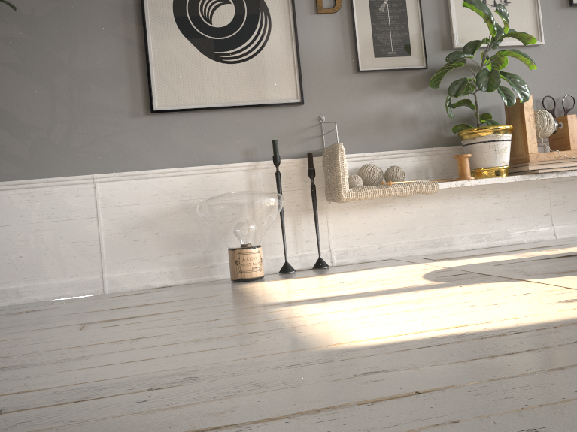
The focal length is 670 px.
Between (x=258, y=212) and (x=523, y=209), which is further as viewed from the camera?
(x=523, y=209)

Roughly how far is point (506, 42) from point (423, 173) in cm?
94

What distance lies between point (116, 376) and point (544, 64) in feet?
10.9

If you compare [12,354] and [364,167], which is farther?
[364,167]

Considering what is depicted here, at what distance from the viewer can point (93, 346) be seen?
191cm

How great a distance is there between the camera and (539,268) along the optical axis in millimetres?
2602

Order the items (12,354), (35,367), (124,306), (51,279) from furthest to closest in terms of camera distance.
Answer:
(51,279), (124,306), (12,354), (35,367)

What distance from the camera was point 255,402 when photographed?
3.87 ft

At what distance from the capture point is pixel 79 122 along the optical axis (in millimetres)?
3382

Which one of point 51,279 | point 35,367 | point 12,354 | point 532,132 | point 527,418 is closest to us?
point 527,418

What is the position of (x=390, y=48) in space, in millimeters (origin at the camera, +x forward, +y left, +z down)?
(3686, -571, -944)

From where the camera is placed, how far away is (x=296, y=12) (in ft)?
11.8

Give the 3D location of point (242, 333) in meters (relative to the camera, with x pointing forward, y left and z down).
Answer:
(1.88, 0.13, 0.33)

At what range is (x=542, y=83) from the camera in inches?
153

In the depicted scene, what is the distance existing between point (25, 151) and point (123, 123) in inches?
19.3

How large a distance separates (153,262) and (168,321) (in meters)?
1.27

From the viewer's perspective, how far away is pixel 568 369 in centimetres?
118

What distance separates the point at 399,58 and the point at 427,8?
1.18 feet

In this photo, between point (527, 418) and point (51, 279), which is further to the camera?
point (51, 279)

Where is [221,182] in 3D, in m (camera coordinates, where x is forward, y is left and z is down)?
(3.52, 0.35, -0.18)

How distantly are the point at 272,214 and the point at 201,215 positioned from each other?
0.34 metres

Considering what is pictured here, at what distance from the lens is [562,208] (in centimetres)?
391

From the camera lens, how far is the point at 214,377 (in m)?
1.41
